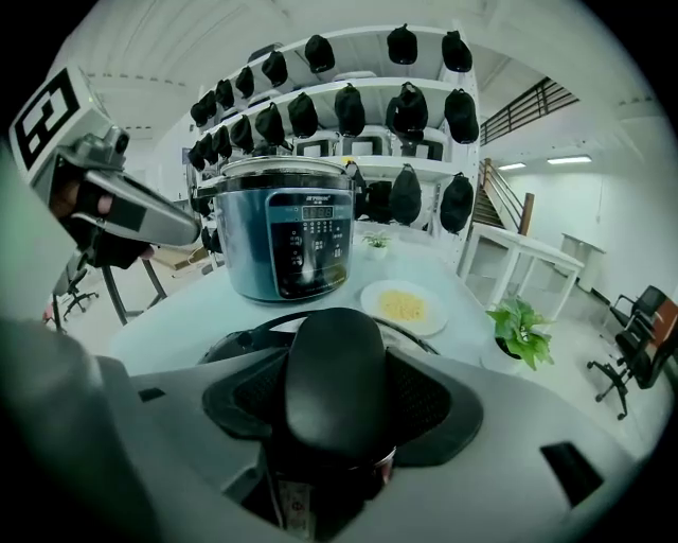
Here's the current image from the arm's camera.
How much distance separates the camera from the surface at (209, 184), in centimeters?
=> 100.9
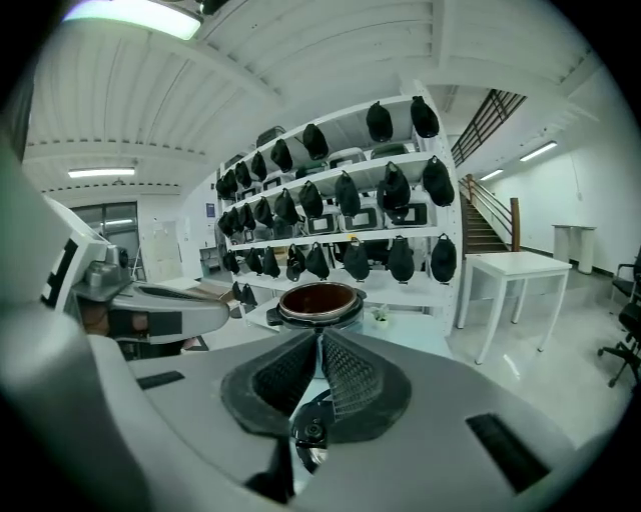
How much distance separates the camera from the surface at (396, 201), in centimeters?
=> 72.0
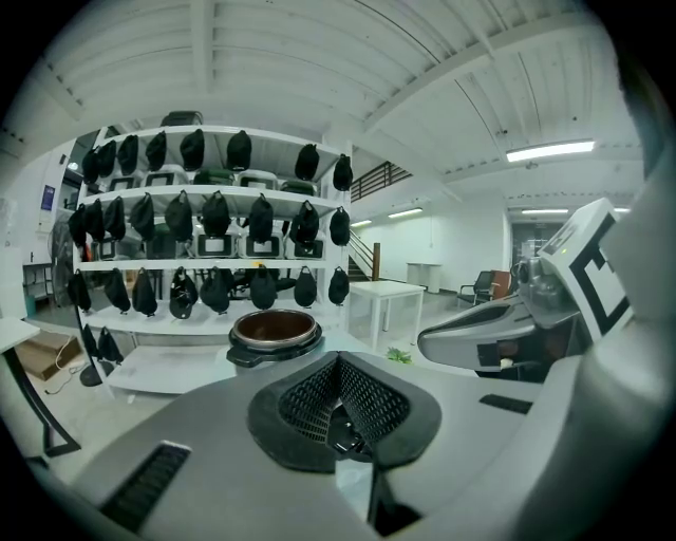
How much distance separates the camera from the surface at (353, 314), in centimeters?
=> 219.3
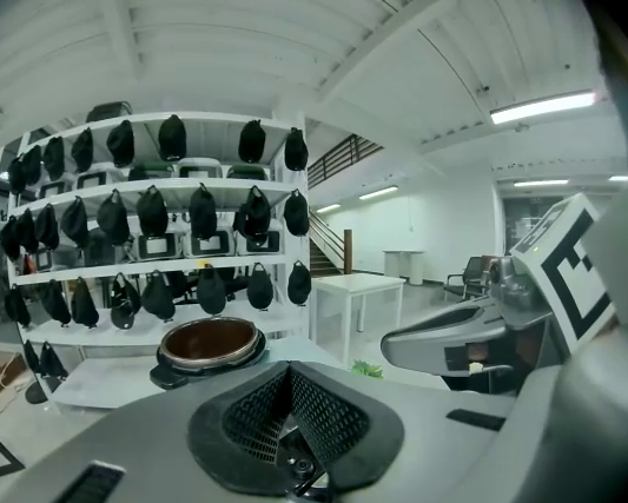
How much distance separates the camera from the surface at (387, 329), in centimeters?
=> 221.4
